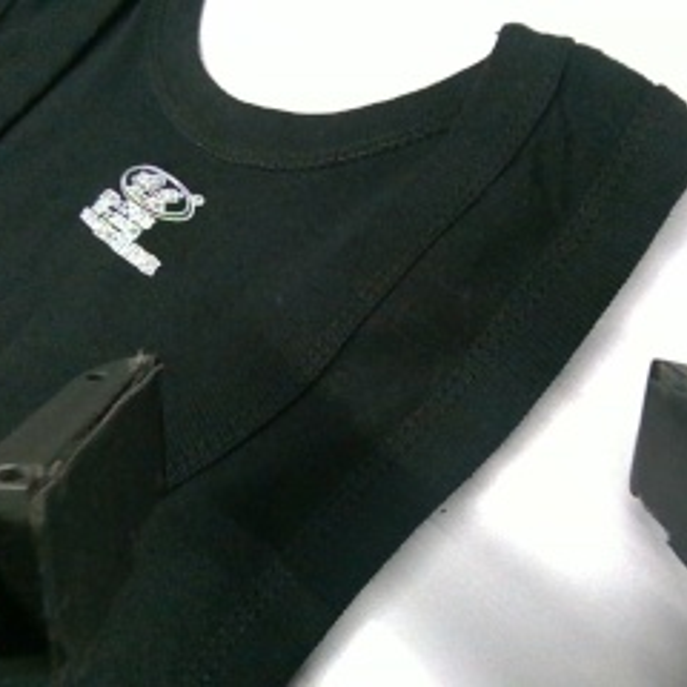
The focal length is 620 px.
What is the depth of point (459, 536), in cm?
10.8
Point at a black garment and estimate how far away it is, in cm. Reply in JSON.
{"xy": [402, 253], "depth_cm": 12.8}
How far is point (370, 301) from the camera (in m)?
0.125
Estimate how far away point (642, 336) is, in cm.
11.3
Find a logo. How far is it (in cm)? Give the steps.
Pixel: (150, 198)
Edge pixels: (114, 247), (168, 176)
Span in the image = sqrt((168 - 114)^2 + (247 - 176)^2) = 89 px
Actual span: about 2.2 cm
Distance from the camera = focal length * actual span / span in the image = 620 * 2.2 / 89 = 15.3 cm
